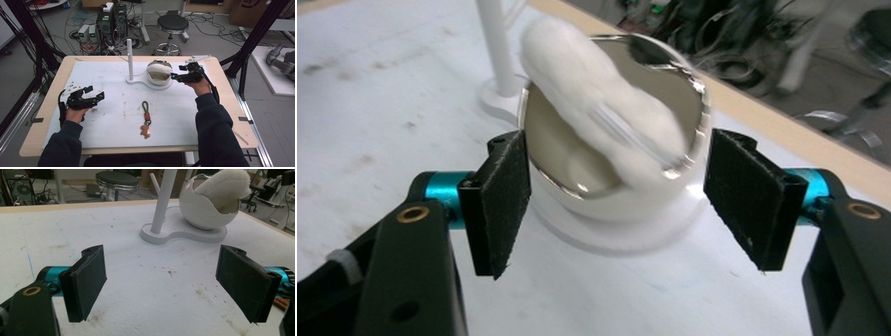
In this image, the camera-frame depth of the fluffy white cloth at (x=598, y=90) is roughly 0.165 m.
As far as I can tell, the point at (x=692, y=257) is 0.233 m from the camera.
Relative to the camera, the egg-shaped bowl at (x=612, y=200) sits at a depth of 0.176 m.
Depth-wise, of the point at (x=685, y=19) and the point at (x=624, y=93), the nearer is the point at (x=624, y=93).
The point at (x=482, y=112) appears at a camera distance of 0.322 m.
